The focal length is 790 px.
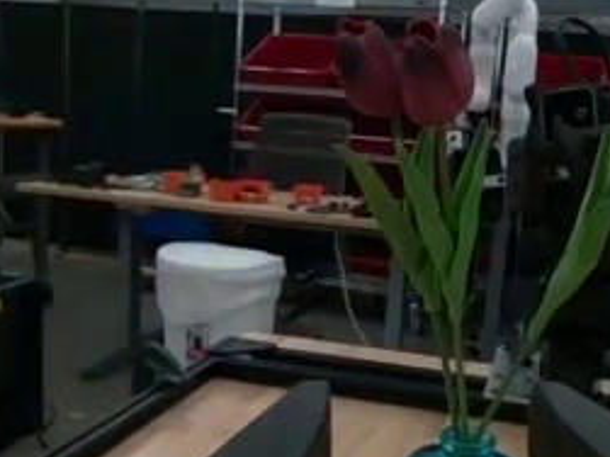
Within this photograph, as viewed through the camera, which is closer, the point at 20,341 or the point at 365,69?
the point at 365,69

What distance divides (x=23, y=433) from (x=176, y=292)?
2.186 ft

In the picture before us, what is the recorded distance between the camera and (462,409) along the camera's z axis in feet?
1.431

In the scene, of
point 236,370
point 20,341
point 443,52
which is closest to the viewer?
point 443,52

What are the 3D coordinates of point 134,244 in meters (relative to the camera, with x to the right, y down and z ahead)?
(-0.728, 0.074, 3.489)

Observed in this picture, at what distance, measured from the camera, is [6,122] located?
3.890 meters

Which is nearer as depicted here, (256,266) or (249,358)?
(249,358)

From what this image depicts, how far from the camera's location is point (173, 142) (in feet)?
15.315

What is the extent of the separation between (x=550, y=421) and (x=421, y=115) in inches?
10.65

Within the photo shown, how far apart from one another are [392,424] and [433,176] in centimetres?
40.6

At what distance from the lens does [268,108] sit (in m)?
4.314

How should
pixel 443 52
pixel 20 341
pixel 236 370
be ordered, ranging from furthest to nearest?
pixel 20 341, pixel 236 370, pixel 443 52

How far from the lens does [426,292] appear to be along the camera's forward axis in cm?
40.6

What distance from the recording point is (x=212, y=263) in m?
2.686

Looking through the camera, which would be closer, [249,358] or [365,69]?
[365,69]

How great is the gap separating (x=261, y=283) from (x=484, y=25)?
113.3cm

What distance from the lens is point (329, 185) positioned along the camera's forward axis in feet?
12.301

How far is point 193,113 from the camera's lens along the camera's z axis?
4.676 m

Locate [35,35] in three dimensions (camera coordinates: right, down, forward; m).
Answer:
(-1.625, -1.165, 5.022)

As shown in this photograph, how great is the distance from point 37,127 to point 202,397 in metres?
3.514

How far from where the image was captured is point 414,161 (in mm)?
370

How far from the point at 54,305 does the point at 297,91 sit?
1.683m

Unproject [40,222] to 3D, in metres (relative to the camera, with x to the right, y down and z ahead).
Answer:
(-1.302, -0.023, 4.032)
